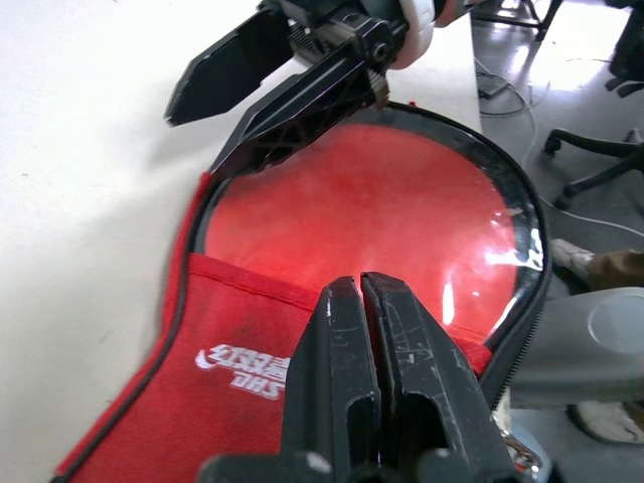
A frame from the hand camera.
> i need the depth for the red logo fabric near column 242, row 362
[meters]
0.136 meters.
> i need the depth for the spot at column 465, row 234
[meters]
0.180 meters.
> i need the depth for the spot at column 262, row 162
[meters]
0.170 meters.
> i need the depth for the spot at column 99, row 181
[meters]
0.209 meters.
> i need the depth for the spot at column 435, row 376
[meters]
0.062 meters.
